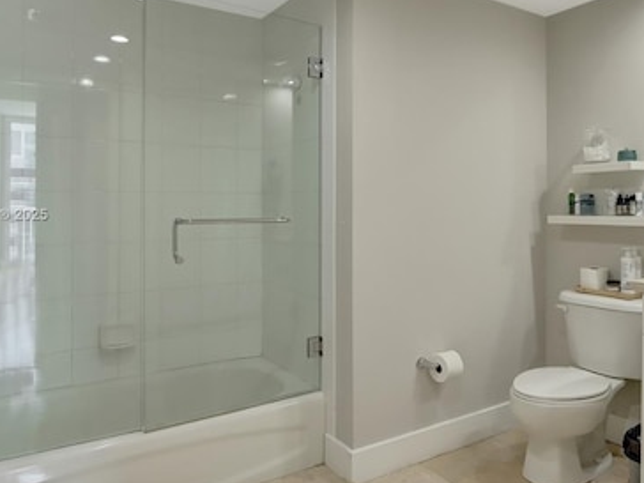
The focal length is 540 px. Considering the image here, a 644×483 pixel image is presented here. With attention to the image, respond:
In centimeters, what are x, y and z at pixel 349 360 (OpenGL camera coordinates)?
(13, -52, -241)

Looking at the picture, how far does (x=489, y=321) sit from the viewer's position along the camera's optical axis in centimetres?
276

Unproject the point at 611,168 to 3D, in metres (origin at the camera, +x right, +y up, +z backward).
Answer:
(1.38, 0.35, -2.41)

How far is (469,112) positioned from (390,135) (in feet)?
1.71

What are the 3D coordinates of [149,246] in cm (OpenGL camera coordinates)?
(-80, -2, -269)

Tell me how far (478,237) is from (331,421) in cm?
115

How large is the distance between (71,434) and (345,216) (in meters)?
1.39

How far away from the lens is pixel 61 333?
2728 millimetres

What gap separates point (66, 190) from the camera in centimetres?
268

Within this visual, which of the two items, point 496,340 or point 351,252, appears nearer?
point 351,252

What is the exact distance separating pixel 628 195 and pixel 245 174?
1961 millimetres

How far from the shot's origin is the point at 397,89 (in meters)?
2.42

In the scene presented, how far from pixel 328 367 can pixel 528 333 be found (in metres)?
1.17

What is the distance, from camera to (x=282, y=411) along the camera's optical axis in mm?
2483

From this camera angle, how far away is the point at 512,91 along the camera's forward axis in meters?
2.78

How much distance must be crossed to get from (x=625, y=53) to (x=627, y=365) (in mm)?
1495

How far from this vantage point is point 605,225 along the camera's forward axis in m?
2.56

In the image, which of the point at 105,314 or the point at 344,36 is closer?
the point at 344,36

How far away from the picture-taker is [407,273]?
250 centimetres

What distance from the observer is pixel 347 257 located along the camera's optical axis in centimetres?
239

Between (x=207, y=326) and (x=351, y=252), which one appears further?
(x=207, y=326)
